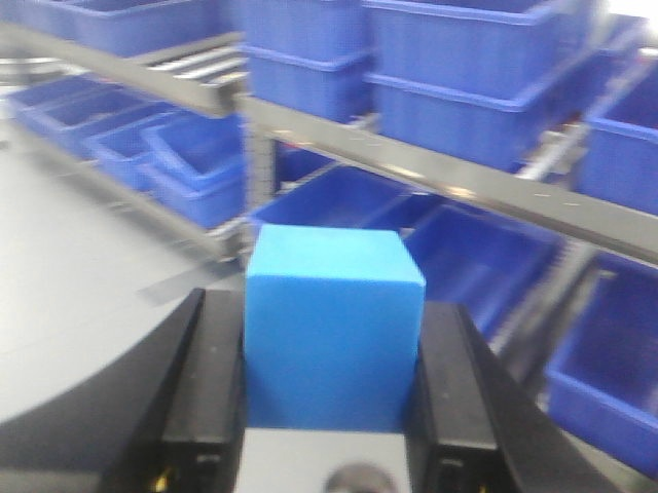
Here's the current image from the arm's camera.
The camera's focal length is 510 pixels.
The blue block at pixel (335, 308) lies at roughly 9.8cm from the camera.
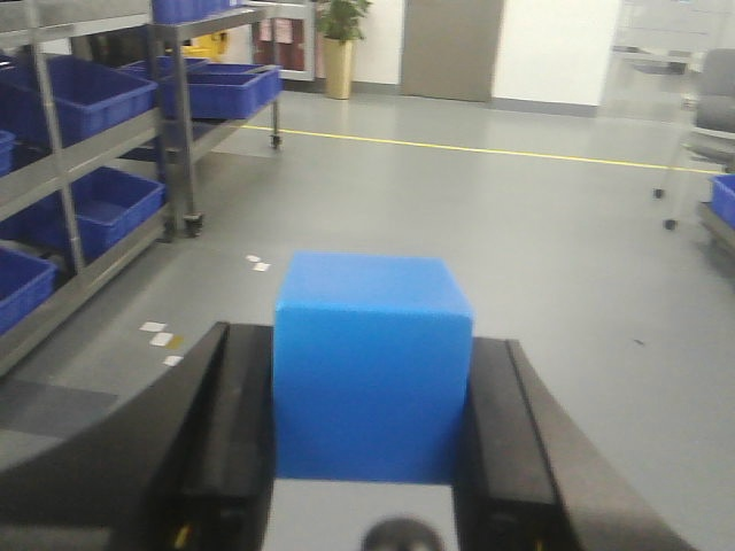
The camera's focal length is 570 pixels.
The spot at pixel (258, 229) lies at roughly 260.7cm from the camera.
